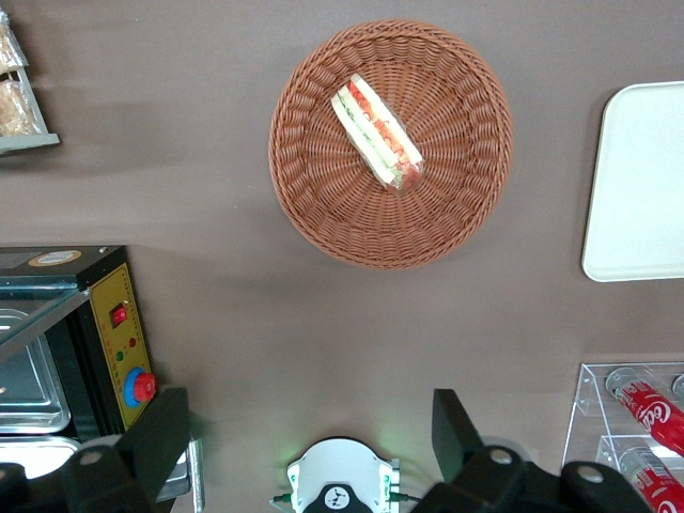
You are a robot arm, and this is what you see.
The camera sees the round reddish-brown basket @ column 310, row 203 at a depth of 21.8 inches.
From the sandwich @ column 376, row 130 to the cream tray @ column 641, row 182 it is 15.0 inches.
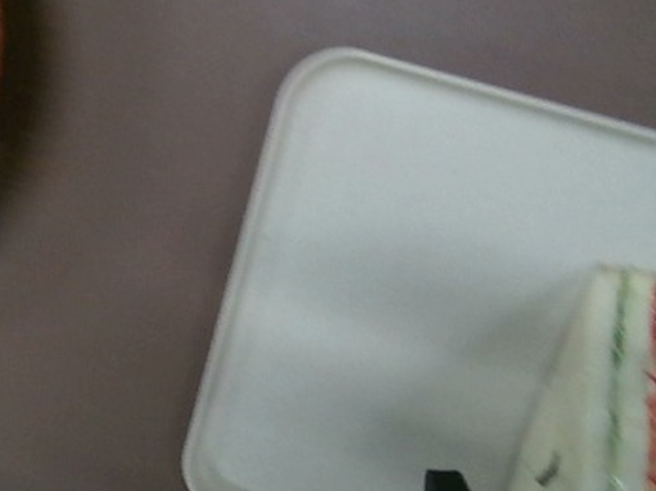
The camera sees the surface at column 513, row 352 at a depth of 14.8 inches.
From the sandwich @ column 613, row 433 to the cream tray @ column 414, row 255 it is 4.7 inches.
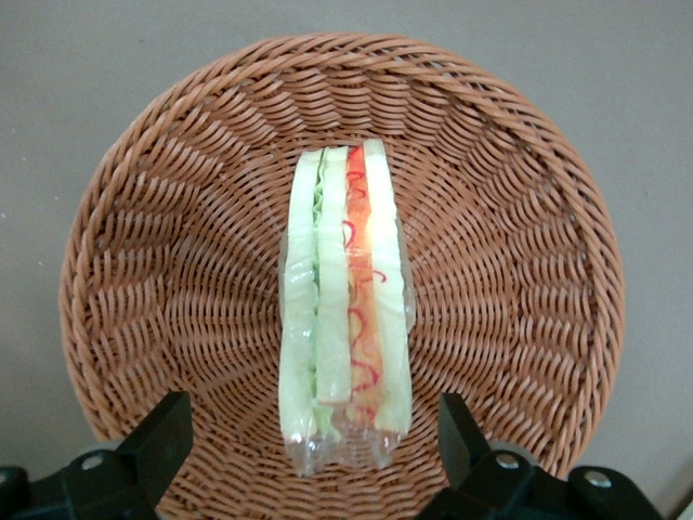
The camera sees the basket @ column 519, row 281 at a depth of 10.1 inches.
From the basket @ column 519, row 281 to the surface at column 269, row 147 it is 6.7 inches.
